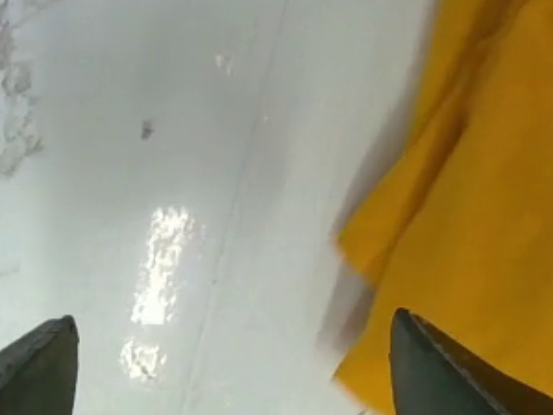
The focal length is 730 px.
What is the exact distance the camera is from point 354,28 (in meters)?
0.189

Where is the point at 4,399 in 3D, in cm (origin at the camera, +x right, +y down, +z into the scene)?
(-3.9, 2.8, 10.2)

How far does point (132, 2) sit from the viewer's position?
0.565 feet

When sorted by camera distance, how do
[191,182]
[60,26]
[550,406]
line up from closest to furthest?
[550,406] < [60,26] < [191,182]

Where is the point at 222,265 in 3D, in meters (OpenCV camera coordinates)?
(-0.015, 0.016, 0.202)

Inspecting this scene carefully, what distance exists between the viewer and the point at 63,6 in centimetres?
16.8

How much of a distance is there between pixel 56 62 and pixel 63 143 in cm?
2.0

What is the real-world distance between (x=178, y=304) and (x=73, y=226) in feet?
0.123

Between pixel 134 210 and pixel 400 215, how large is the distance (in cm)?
7.3

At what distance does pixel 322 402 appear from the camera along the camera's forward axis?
229 millimetres

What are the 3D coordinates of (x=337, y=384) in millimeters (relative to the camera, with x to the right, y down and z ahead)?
(19, 56, 228)

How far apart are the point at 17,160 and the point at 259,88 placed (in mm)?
63

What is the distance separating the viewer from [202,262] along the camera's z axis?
7.89 inches

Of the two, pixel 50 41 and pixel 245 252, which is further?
pixel 245 252

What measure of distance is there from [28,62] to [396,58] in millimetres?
94

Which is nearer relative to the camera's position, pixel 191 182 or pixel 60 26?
pixel 60 26

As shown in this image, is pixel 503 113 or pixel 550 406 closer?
pixel 550 406

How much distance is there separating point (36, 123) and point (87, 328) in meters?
0.059

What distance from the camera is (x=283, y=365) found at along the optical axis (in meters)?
0.220

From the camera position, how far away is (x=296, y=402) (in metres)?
0.226

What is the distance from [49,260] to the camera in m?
0.188

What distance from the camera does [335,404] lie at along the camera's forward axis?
0.231 metres

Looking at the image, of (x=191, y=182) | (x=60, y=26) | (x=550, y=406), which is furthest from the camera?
(x=191, y=182)
